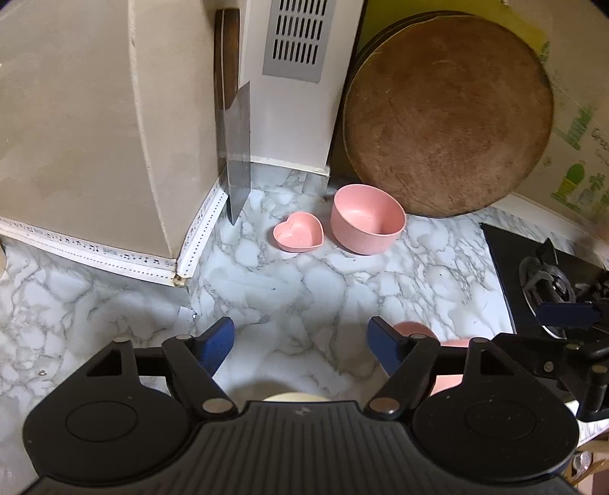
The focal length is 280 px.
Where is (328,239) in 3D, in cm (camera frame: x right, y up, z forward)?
(4.2, 2.1, 43.3)

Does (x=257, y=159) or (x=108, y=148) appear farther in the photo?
(x=257, y=159)

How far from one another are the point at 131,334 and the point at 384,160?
1.414ft

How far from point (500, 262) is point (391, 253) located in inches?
9.93

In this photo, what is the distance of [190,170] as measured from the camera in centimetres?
27.4

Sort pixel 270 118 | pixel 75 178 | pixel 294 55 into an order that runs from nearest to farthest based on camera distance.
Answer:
pixel 75 178 → pixel 294 55 → pixel 270 118

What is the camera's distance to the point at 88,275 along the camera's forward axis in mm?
305

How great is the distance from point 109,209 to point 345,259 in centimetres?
31.4

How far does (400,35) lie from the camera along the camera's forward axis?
0.838 ft

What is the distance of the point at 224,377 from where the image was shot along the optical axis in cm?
28.0

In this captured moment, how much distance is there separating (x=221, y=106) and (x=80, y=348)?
0.336 meters

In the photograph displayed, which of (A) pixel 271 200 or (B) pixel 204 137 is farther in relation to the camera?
(A) pixel 271 200

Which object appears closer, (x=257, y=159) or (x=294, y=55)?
(x=294, y=55)

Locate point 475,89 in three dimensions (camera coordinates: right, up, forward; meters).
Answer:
(0.246, 0.231, 0.296)

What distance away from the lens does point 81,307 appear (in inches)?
11.47

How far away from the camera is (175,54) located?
0.551 feet

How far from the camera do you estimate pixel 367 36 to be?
348 mm

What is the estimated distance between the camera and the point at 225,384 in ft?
0.903

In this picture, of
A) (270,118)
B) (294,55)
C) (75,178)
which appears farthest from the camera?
(270,118)

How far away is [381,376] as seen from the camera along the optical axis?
305 millimetres

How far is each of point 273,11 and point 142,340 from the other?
43.9 centimetres

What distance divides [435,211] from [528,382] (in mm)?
494

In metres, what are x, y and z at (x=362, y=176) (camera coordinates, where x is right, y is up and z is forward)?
(0.100, 0.124, 0.443)
